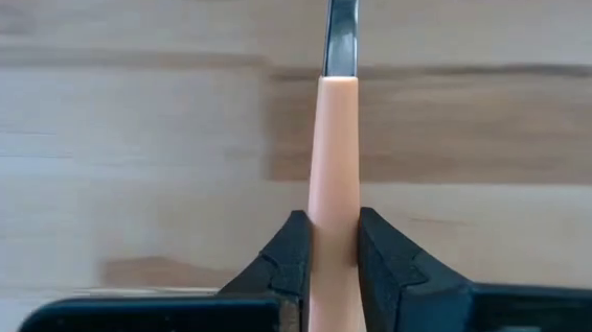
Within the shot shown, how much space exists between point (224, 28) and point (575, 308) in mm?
115

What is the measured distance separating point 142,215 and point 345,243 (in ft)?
0.267

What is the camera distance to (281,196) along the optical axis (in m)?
0.132

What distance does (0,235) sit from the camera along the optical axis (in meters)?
0.130

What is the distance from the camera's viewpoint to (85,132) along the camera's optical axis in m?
0.122

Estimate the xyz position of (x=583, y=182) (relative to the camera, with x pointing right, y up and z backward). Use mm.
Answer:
(116, -7, -136)

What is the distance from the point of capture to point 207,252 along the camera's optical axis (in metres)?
0.136

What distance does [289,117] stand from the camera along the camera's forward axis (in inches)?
4.88

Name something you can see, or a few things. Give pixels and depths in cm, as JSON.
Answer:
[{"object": "fork", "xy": [334, 176], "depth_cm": 9.8}, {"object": "wooden bench", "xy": [113, 114], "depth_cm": 12.0}]

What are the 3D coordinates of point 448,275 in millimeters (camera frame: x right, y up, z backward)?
(30, -21, -66)

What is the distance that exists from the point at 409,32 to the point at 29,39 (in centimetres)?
13.0

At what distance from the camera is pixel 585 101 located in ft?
0.419

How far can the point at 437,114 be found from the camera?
0.126 metres

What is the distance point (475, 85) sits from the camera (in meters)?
0.124

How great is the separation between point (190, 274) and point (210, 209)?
0.030 meters
